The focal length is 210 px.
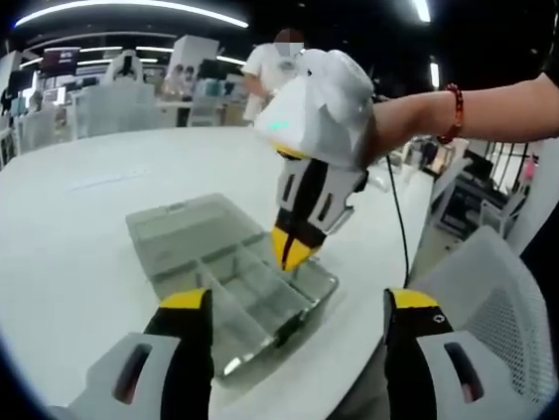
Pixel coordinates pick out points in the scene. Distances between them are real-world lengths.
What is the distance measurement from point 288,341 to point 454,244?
2.84 metres

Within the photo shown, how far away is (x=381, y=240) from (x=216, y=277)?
0.33 m

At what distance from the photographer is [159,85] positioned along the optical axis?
3.09 metres

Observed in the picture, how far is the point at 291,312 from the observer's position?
20.5cm

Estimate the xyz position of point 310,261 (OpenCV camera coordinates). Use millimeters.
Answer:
(36, 61, 242)

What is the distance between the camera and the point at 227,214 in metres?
0.31

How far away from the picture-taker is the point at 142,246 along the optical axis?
21.0cm

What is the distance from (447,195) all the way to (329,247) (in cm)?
305.3

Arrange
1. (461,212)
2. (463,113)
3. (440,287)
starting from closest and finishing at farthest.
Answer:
(463,113)
(440,287)
(461,212)

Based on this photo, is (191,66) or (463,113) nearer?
(463,113)

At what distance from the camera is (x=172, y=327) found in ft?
0.22

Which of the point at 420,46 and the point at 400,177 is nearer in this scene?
the point at 400,177

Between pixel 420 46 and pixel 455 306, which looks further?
pixel 420 46

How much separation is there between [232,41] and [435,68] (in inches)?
172.90

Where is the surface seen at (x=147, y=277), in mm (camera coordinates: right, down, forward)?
(-135, 70, 176)

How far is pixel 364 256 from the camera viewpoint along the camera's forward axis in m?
0.34

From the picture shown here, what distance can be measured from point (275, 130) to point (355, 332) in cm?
22.9

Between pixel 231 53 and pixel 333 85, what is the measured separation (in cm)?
507.8

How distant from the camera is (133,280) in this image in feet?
0.67

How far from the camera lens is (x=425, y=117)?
0.14 metres

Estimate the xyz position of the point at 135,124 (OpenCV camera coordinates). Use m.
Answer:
(-0.837, -0.469, 0.926)

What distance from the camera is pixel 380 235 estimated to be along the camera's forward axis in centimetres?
41.0

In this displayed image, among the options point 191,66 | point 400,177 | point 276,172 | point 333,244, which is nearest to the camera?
point 333,244
